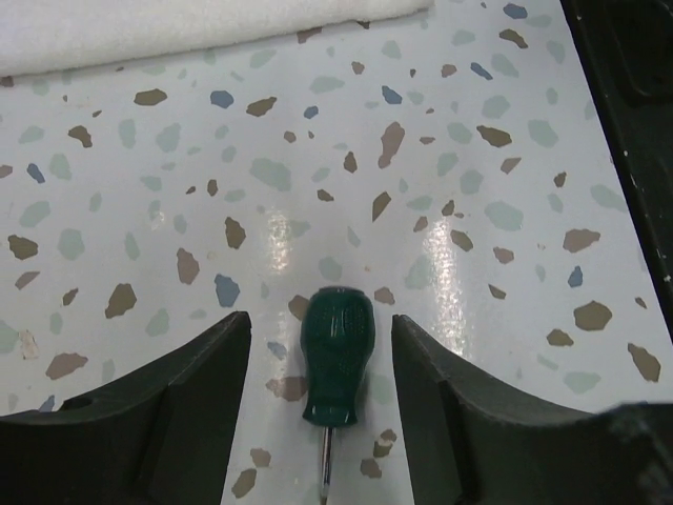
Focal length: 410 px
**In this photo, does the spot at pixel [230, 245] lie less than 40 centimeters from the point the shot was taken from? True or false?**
True.

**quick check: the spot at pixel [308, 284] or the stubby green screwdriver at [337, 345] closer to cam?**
The stubby green screwdriver at [337, 345].

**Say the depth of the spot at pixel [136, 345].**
20.9 centimeters.

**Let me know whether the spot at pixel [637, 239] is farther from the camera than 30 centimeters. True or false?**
False.

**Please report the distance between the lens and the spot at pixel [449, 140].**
23.7 centimeters.

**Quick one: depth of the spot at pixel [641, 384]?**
19.4 centimeters.

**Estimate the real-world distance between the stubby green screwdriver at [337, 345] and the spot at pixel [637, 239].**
17.0 centimeters.

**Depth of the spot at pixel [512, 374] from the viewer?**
19.8 centimeters.

